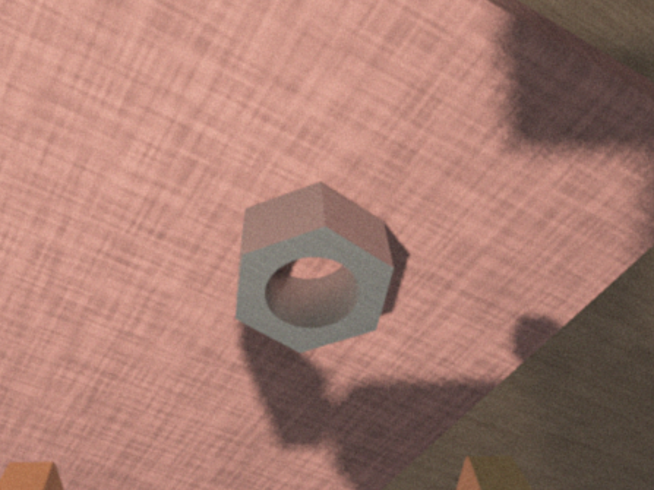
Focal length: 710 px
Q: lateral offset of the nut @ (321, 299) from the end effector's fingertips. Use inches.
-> right: 0.7 inches
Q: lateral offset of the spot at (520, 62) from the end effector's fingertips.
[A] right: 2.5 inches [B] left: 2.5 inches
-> [A] right: 2.5 inches
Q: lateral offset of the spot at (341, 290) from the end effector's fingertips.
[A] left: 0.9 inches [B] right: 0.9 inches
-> [B] right: 0.9 inches
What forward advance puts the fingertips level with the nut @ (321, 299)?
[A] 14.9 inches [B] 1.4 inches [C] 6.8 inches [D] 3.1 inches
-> [D] 3.1 inches
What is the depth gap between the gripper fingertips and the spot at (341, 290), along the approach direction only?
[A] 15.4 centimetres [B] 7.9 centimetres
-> [B] 7.9 centimetres
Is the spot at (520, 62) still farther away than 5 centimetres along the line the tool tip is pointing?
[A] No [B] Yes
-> [B] Yes
